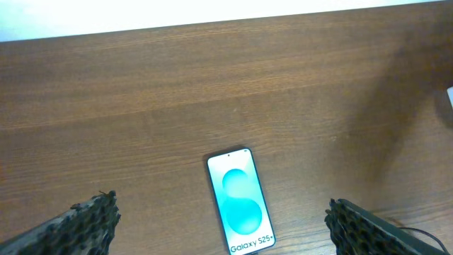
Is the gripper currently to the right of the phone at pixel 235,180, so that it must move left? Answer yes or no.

No.

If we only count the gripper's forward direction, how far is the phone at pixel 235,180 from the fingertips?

22.3cm.

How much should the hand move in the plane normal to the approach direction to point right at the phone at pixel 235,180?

Right 1.3cm, down 16.4cm.

